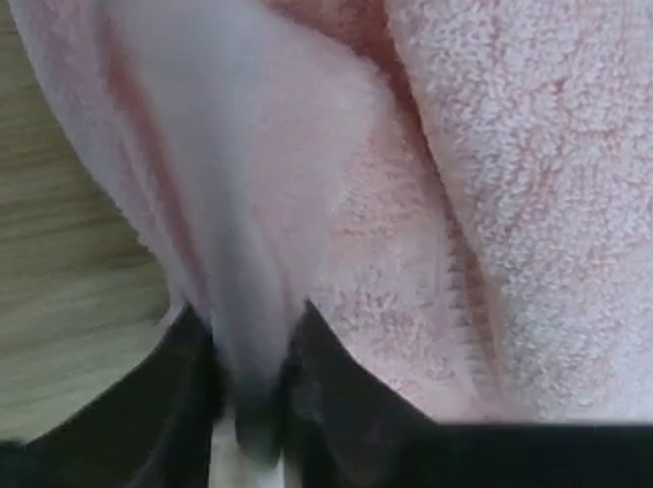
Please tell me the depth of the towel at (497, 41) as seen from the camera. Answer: Approximately 13.7 centimeters
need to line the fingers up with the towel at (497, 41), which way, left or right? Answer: Right
